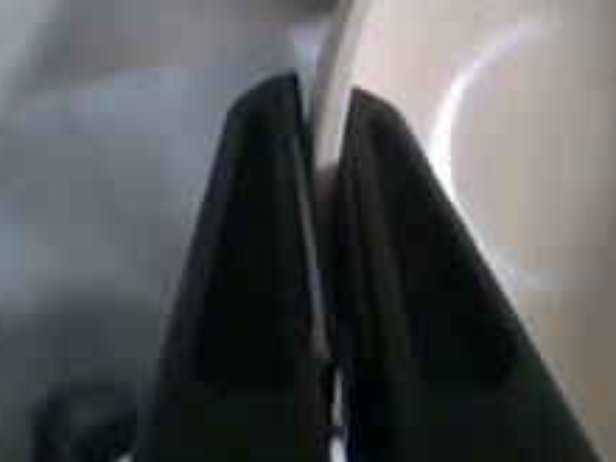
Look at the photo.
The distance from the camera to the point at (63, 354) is 0.748 m.
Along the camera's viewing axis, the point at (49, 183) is 0.757 m out.
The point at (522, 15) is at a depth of 0.159 m.
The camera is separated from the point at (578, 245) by 0.171 m.
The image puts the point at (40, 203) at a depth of 0.751 m.
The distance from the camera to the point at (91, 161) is 0.778 m.
